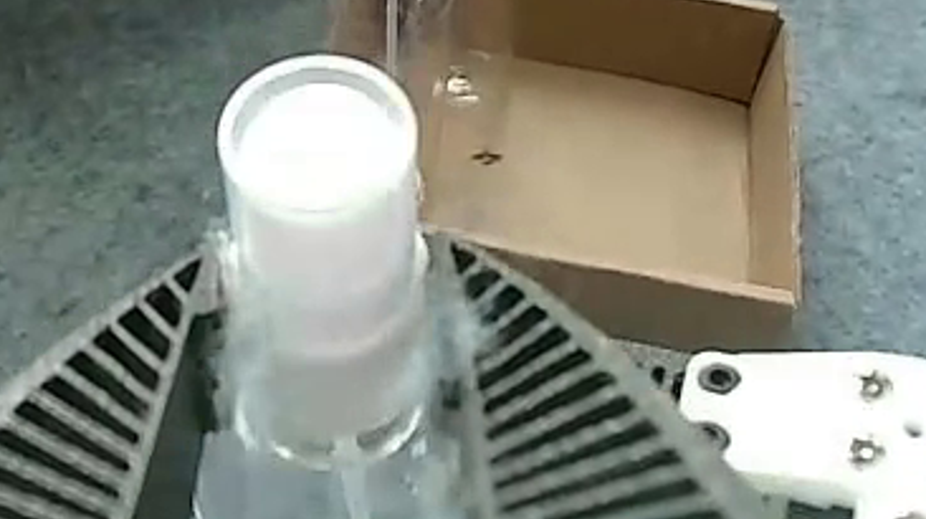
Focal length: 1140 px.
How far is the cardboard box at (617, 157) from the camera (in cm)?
38.8
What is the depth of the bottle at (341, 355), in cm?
11.8
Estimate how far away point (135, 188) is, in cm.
39.6
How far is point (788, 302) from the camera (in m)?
0.305
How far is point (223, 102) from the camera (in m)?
0.433
